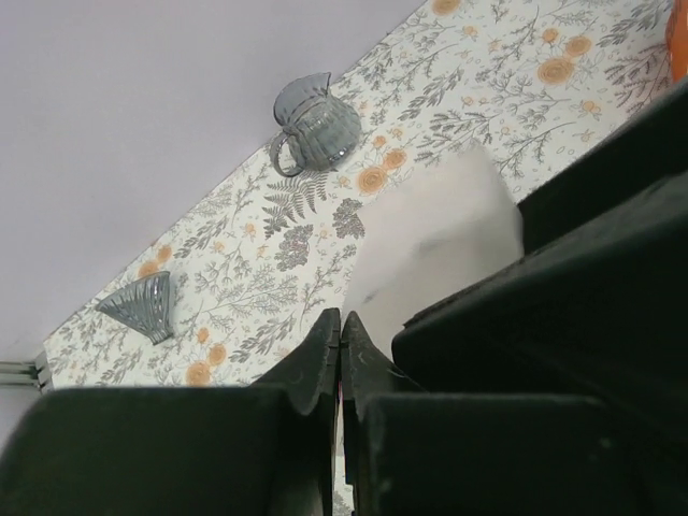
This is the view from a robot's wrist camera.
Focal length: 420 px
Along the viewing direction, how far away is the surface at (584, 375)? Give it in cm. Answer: The depth is 6.2 cm.
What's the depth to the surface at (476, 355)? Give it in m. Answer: 0.076 m, roughly.
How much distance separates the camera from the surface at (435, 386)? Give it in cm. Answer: Its depth is about 8.8 cm.
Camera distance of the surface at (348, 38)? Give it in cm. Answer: Approximately 60.2 cm.
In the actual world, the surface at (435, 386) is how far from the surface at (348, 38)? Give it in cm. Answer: Best guess: 62.1 cm.
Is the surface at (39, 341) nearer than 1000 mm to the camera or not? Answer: yes
